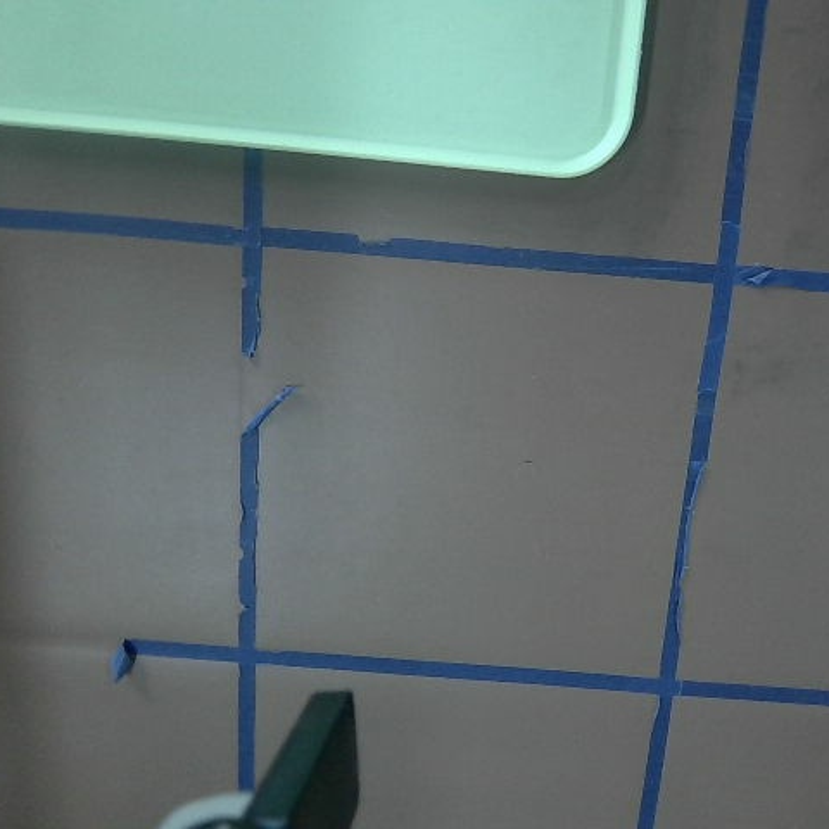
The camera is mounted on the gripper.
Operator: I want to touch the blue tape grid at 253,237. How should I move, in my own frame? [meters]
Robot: left 0.159, up 0.123 and forward 0.262
